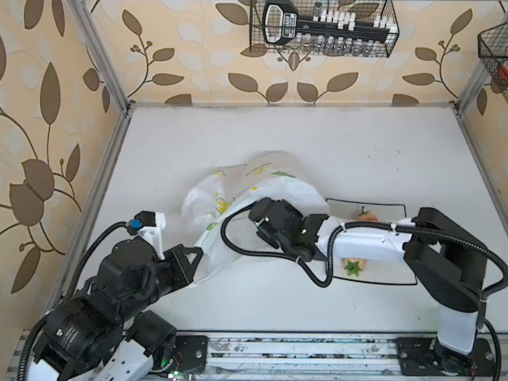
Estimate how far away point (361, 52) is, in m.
0.91
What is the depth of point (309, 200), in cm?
82.7
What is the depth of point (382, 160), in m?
1.08
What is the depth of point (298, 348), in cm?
76.6
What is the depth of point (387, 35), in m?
0.86
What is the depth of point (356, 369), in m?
0.74
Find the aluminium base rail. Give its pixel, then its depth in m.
(233, 370), 0.740 m
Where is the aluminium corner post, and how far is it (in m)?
(475, 84), 1.172 m
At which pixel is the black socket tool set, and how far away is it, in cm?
(282, 25), 86.3 cm
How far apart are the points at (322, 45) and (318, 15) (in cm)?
8.7
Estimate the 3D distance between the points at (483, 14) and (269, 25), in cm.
62.3
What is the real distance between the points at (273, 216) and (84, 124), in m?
0.70
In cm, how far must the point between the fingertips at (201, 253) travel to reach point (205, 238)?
2.8
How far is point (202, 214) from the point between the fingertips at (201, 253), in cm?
11.8
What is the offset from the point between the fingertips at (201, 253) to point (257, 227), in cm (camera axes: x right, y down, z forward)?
10.8, -5.1, -0.3
